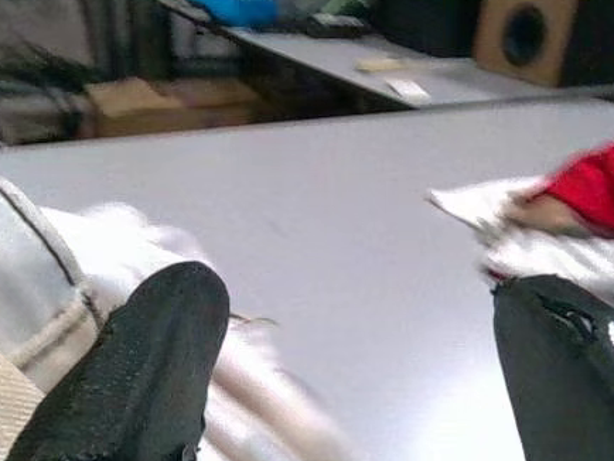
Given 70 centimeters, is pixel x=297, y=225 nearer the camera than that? Yep
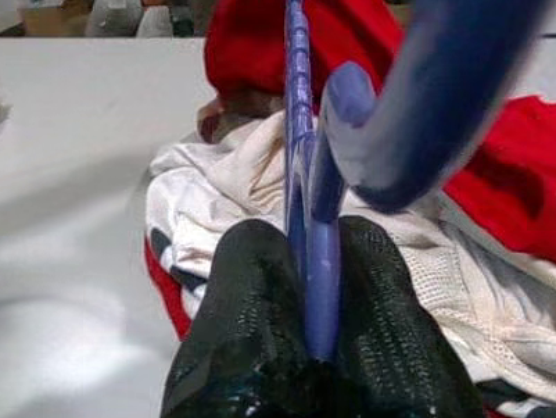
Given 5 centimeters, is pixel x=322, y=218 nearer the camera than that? Nope
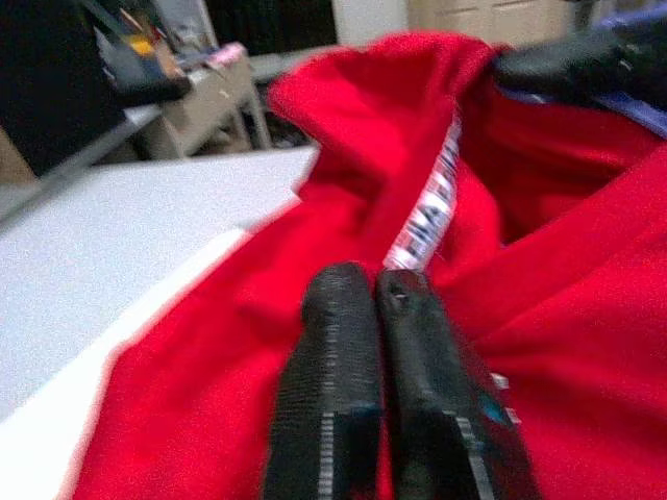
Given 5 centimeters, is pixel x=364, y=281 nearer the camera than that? Nope
